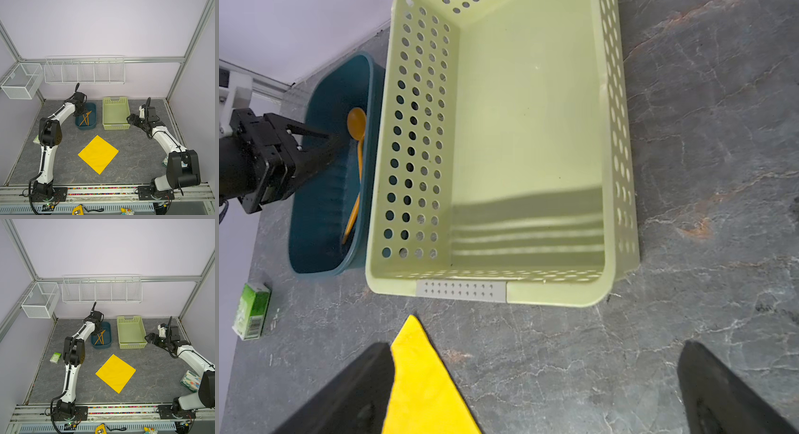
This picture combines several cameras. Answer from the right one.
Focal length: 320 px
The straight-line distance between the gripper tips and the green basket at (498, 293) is 94 millimetres.
